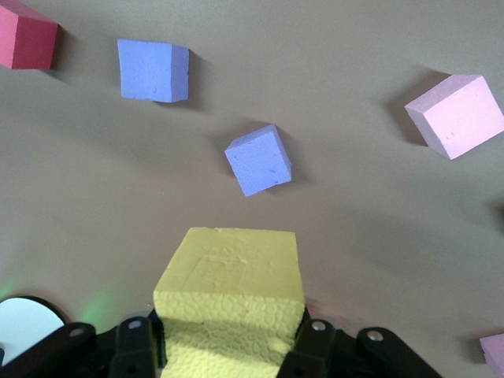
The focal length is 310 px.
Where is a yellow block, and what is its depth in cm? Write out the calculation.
Location: (230, 297)
Edges: (154, 302), (304, 302)
Apparent span = 304 − 154 = 150 px
Physical span ≈ 5.7 cm
Distance from the camera = focal length × physical span / apparent span = 310 × 5.7 / 150 = 11.8 cm
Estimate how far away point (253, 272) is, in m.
0.13
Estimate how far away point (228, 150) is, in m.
0.34
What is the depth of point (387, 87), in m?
0.36
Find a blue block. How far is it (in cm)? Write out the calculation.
Location: (154, 67)
Edges: (120, 70), (187, 71)
Apparent span = √((187 − 120)² + (71 − 70)²) = 67 px
Physical span ≈ 7.5 cm
Distance from the camera = focal length × physical span / apparent span = 310 × 7.5 / 67 = 34.7 cm
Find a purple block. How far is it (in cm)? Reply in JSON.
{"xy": [457, 116], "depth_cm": 30.6}
